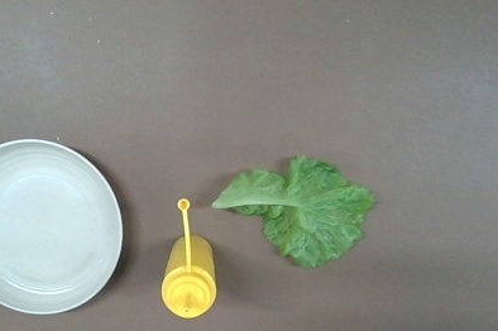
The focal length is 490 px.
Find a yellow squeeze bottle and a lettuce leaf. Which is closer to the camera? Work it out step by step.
Yellow squeeze bottle: at (190, 282), depth ≈ 41.6 cm
Lettuce leaf: at (311, 209), depth ≈ 53.1 cm
Compare the depths: 41.6 < 53.1
Answer: yellow squeeze bottle
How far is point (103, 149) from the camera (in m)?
0.550
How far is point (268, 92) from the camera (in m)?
0.530
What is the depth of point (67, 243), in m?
0.564
